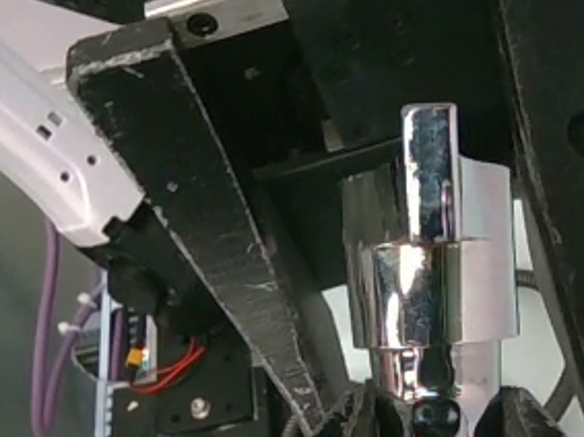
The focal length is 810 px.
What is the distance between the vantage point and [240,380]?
1.939 feet

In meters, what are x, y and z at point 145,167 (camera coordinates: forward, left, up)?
(0.168, 0.028, 0.009)

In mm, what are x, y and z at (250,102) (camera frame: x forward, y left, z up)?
(174, 8, 24)

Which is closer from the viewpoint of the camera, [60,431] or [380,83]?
[380,83]

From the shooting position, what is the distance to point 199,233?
17.5cm

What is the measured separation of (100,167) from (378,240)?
1.290ft

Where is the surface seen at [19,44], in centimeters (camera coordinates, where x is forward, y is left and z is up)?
(84.0, 25.0, 16.1)

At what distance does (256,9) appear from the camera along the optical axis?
0.161m

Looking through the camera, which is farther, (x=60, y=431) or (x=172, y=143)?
(x=60, y=431)

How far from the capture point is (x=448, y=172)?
12.3cm

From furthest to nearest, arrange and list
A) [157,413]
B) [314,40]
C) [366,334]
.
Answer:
[157,413]
[314,40]
[366,334]

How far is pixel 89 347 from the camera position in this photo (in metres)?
0.653

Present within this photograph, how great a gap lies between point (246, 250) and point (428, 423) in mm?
68

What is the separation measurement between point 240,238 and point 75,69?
0.045m

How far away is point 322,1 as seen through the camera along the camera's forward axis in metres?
0.154

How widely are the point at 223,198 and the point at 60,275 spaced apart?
1.839 feet

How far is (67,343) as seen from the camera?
0.653 meters

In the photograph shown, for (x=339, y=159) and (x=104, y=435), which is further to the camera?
(x=104, y=435)

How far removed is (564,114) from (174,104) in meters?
0.075

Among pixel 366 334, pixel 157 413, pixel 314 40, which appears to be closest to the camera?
pixel 366 334

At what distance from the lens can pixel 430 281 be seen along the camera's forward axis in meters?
0.124

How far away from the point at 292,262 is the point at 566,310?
6.4 centimetres

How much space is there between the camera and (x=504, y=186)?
0.128 meters
